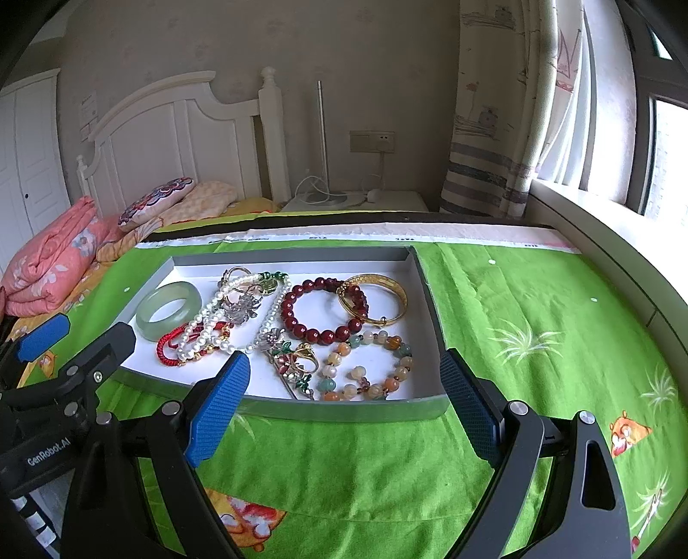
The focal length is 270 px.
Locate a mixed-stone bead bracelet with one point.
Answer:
[366,366]

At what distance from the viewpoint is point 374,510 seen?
10.2cm

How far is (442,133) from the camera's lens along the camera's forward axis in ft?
2.802

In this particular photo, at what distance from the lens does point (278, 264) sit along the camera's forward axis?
0.919ft

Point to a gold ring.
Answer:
(297, 361)

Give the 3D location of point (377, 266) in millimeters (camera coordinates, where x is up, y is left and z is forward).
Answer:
(18, -33, 275)

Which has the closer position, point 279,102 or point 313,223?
point 313,223

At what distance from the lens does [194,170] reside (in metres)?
0.988

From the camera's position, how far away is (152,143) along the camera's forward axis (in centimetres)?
90.1

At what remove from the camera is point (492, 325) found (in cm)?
20.7

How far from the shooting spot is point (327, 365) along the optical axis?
0.176 meters

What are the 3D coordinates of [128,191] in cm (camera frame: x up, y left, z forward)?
(52.2, 122.7, 105.2)

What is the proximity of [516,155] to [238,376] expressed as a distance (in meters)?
0.602

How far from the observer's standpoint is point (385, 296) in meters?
0.246

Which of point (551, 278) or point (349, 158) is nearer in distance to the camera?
point (551, 278)

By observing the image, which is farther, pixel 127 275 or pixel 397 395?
pixel 127 275

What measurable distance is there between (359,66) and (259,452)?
1.092m

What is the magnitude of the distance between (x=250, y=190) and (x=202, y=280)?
0.889 meters

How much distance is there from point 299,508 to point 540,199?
0.633 metres
